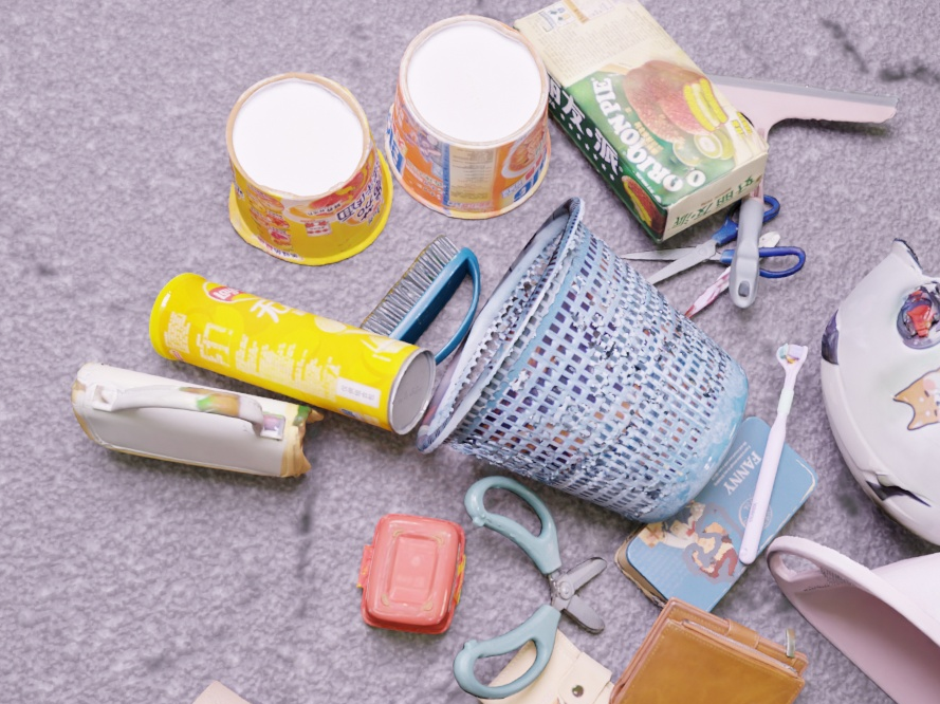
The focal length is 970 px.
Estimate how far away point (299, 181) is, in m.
0.745
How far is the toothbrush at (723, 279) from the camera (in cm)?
88.6
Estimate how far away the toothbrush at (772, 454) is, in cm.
79.9
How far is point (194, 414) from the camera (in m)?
0.674
